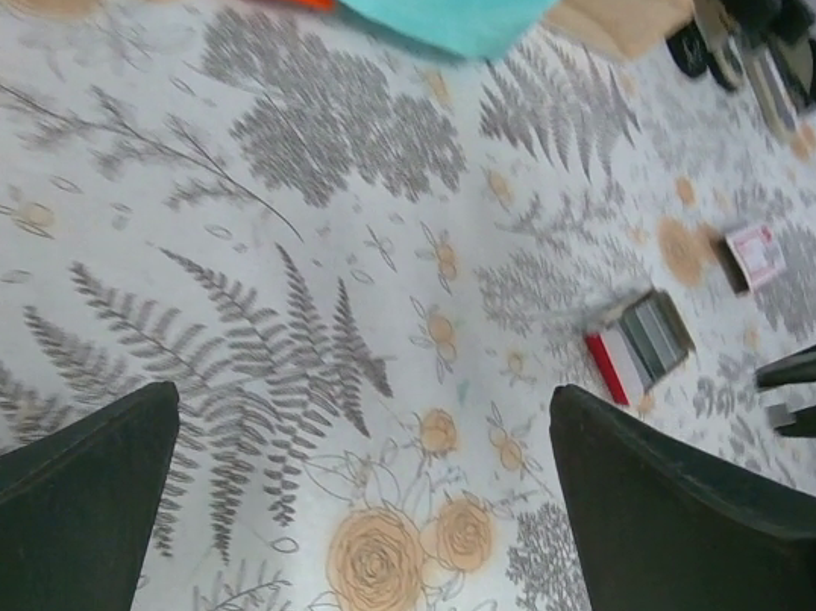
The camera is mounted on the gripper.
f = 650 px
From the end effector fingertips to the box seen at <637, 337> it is 234 mm.
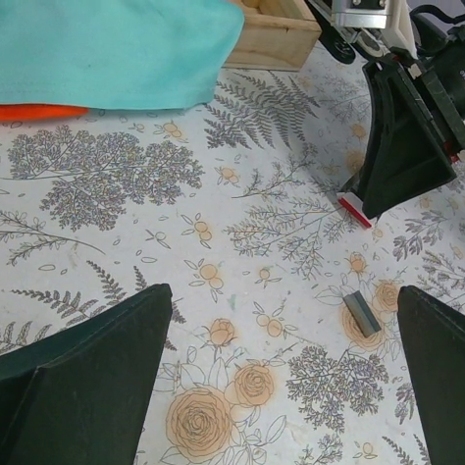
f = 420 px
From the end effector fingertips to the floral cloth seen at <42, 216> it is 195 mm.
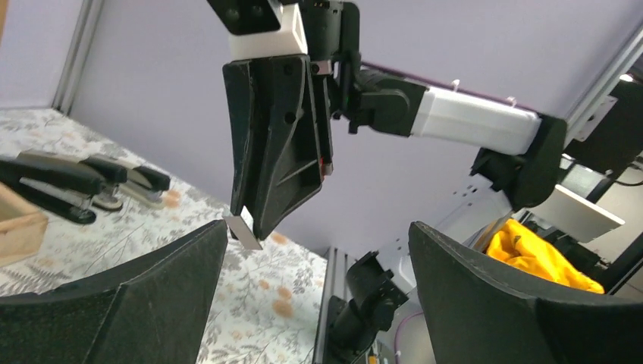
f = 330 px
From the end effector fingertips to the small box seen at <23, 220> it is 382 mm.
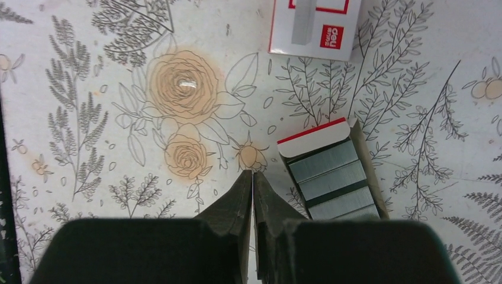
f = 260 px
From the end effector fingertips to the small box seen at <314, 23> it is 86 mm.
